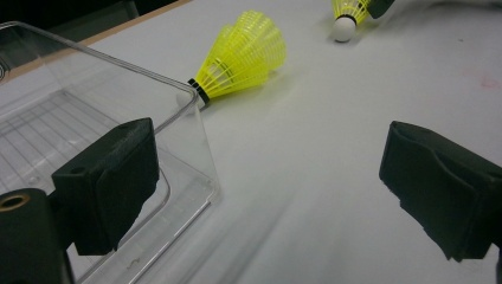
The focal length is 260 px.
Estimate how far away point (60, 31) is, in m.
1.390
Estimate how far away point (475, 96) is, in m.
0.223
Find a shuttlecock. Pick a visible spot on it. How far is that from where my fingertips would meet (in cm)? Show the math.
Where the fingertips would meet: pixel (273, 146), depth ~ 11.2 cm
Shuttlecock: pixel (246, 55), depth ~ 24.2 cm
Forward = object depth - fingertip depth = 24.2 - 11.2 = 13.0 cm
Right of the fingertips ~ -1.4 cm
Down from the fingertips ~ -8.4 cm
Total distance = sqrt(forward**2 + right**2 + down**2) = sqrt(13.0**2 + (-1.4)**2 + (-8.4)**2) = 15.5 cm
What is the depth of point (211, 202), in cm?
17.0
